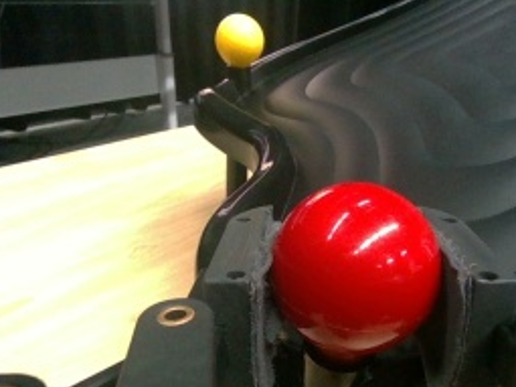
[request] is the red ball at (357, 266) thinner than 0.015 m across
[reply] No.
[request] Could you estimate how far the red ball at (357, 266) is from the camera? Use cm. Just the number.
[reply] 7.8
